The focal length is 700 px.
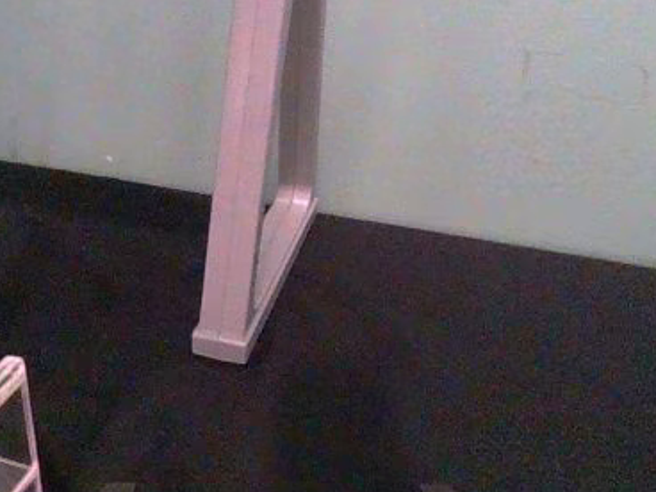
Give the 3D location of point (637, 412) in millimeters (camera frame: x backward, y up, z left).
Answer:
(-314, -72, -132)

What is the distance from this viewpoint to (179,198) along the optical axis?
0.46 m

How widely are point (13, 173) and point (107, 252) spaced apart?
13.4cm

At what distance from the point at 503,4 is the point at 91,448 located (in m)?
0.31

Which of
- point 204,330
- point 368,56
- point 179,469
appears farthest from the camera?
point 368,56

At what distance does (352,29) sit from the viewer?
1.352 feet

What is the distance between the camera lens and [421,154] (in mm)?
437

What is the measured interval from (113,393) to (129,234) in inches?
5.63

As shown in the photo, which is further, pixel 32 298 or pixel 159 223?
pixel 159 223

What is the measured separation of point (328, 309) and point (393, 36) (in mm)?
164

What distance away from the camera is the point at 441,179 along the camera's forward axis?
442 mm

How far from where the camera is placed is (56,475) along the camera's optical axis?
0.24 meters

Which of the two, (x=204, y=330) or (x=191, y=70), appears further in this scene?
(x=191, y=70)

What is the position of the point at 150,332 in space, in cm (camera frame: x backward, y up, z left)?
(-31.9, -4.0, 8.3)

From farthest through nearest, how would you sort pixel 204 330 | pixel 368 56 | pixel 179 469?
pixel 368 56 > pixel 204 330 > pixel 179 469

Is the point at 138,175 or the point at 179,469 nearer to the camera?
the point at 179,469

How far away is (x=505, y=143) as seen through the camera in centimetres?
42.7

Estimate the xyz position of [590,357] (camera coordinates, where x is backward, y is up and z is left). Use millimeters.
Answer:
(-347, -54, -124)

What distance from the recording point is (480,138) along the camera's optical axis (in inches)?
16.85

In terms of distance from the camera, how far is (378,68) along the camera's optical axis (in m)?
0.42

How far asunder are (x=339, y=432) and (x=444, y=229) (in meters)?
0.21

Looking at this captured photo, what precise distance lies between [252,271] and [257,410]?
0.06 meters

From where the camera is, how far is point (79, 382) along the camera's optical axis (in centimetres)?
28.2
